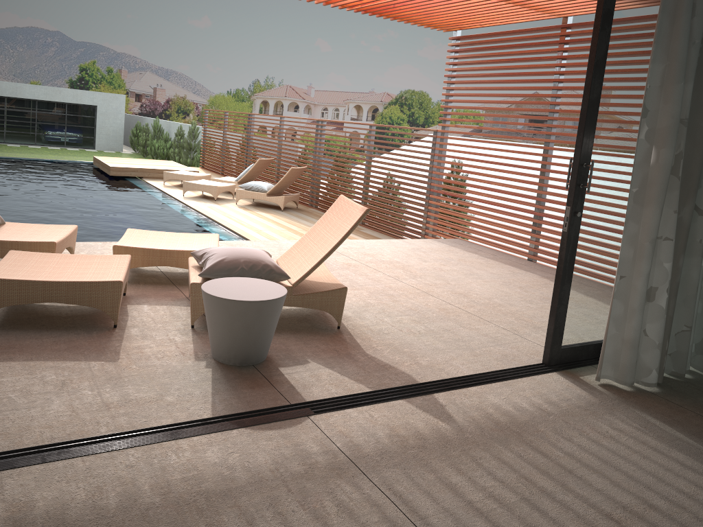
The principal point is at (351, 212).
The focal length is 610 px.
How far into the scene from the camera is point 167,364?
10.6 ft

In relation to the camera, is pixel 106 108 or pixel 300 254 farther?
pixel 106 108

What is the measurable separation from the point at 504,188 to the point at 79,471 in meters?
14.5

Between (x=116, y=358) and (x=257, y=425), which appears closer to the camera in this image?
(x=257, y=425)

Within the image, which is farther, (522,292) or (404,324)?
(522,292)

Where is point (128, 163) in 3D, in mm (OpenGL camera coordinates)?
(-5355, 1174, -14540)

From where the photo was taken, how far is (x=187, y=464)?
2.30 meters

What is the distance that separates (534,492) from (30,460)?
1893 millimetres

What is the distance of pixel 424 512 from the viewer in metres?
2.15

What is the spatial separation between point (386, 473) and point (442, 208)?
737 centimetres

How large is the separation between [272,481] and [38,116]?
29.9 metres

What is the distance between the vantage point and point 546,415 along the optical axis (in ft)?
9.95

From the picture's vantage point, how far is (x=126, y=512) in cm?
199

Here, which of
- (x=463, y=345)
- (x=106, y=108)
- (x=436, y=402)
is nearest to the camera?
(x=436, y=402)

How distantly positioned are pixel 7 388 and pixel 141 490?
1.09 meters

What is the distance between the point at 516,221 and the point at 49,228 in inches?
201

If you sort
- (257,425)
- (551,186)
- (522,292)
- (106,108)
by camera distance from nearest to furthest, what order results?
(257,425) < (522,292) < (551,186) < (106,108)

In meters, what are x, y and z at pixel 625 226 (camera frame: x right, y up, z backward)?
(1.54, -0.08, -3.41)

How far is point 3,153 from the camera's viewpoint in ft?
75.2

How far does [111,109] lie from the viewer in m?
29.4

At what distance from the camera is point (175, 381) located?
9.95ft

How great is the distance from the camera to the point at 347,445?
2.55 metres

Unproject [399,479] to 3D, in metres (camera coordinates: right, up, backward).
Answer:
(0.18, -1.03, -2.34)
